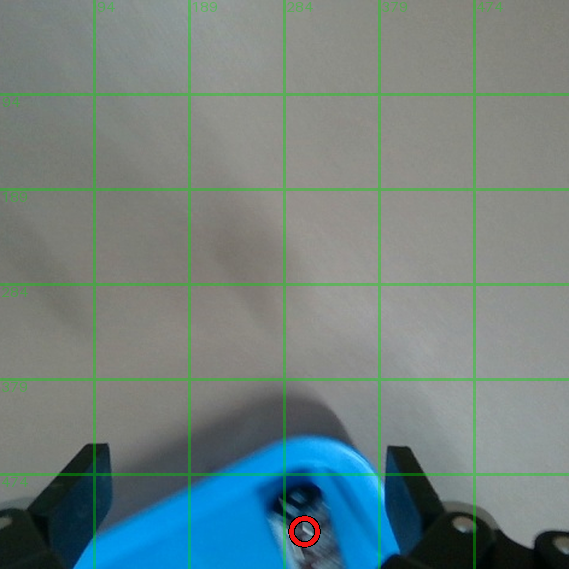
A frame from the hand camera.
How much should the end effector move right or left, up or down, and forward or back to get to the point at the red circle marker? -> 23 millimeters to the right; 57 millimeters down; 55 millimeters forward.
